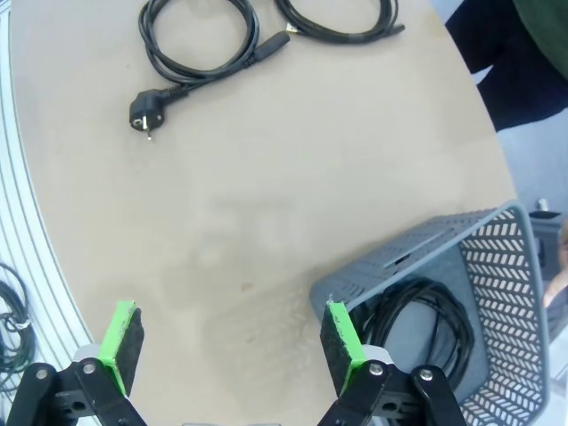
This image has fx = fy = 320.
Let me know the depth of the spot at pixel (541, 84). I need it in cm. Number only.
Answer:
48.4
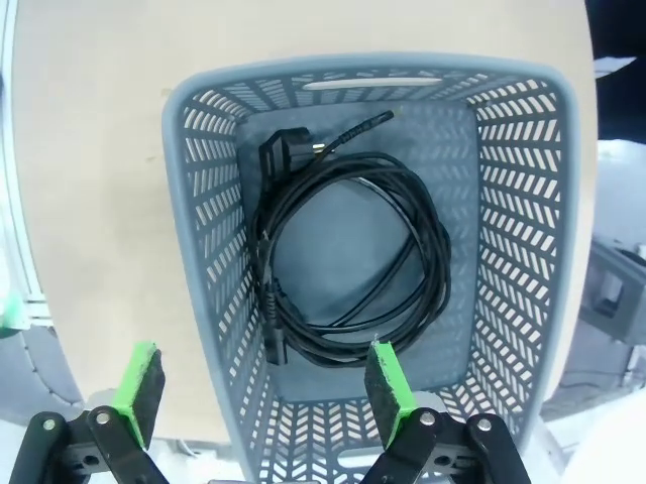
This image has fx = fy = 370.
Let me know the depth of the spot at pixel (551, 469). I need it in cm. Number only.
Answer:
61.5
